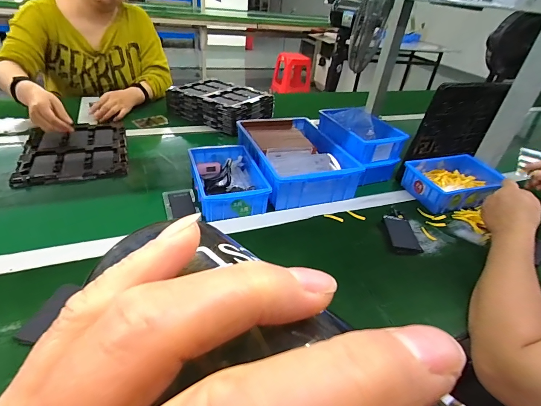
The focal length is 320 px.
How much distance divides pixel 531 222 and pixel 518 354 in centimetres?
24.0

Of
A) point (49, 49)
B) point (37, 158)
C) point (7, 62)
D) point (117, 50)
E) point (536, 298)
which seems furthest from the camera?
point (117, 50)

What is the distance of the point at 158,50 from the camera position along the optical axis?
116.6cm

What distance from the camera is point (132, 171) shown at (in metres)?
0.73

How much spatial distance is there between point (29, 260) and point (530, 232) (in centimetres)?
80.6

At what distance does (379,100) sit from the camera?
3.714 feet

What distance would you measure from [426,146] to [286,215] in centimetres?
44.0

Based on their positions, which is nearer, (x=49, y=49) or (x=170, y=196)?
(x=170, y=196)

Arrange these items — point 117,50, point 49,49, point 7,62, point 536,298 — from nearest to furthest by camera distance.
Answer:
point 536,298 → point 7,62 → point 49,49 → point 117,50

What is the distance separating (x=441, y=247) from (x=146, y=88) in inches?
39.64

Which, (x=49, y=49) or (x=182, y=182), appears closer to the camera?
(x=182, y=182)

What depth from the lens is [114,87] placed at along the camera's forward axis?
1.13m

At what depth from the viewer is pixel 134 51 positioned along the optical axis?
112.0cm

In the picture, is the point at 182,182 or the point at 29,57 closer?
the point at 182,182

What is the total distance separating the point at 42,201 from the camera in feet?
2.04

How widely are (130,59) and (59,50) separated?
211mm

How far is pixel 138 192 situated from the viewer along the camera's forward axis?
67.2 centimetres

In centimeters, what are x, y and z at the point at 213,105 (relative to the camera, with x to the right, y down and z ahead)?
(-16.7, -28.9, 93.7)

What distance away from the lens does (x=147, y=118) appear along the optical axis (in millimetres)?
1007

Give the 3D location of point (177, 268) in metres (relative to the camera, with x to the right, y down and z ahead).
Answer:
(-0.025, 0.018, 0.086)

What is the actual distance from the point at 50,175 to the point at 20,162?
0.299 feet

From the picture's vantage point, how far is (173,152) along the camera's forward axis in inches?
32.86

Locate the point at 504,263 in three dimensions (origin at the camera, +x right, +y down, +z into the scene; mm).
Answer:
(394, 102, 533)
